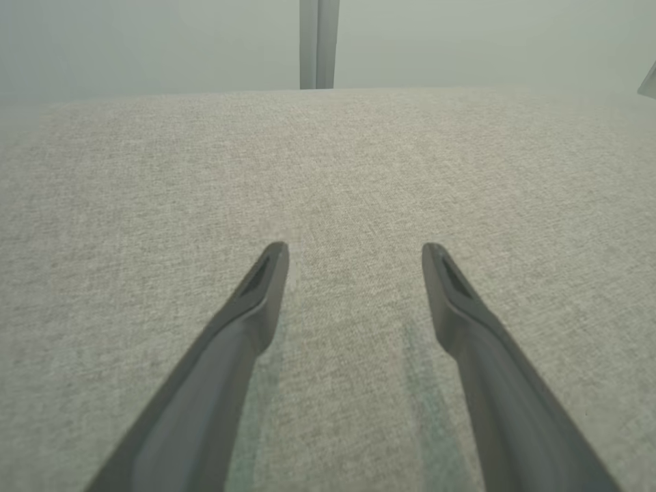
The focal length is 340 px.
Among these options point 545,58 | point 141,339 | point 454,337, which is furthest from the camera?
point 545,58

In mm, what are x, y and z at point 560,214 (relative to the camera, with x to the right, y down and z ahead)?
(123, -16, 168)

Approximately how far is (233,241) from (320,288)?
0.138ft

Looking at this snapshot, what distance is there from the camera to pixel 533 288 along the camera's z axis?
132mm

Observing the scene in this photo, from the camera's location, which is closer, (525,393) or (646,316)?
(525,393)

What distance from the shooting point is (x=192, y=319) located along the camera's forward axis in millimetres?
113

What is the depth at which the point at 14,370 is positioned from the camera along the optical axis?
0.318ft

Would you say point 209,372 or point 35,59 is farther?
point 35,59

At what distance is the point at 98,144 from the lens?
185mm

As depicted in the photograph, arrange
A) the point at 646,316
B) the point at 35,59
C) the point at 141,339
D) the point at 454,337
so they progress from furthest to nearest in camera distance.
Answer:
the point at 35,59
the point at 646,316
the point at 141,339
the point at 454,337

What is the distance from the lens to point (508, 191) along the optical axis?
0.180 metres

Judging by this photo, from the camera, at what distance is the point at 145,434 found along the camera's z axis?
0.057 metres

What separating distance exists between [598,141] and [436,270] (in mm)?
252

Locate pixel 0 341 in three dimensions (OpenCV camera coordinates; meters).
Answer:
(-0.100, 0.029, 0.102)

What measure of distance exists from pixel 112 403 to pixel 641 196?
280 millimetres

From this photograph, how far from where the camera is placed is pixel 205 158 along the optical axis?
0.181 m

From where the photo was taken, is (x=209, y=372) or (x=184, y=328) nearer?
(x=209, y=372)

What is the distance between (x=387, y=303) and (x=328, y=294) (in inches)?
0.86

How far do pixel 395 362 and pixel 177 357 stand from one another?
0.068m

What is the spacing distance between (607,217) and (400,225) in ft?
0.396

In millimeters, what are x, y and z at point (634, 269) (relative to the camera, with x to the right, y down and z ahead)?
(143, 11, 145)

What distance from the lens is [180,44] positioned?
1.559 feet

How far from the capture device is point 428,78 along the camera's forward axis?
650mm
